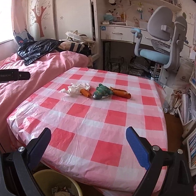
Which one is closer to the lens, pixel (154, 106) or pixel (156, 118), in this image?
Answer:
Pixel (156, 118).
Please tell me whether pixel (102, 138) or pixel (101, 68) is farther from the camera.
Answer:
Pixel (101, 68).
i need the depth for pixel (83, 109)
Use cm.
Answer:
29.2 centimeters.
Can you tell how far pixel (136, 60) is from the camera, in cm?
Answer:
143.3 centimeters.
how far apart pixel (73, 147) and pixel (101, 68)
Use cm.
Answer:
131.5 centimeters.
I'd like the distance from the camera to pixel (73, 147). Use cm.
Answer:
18.7 centimeters.
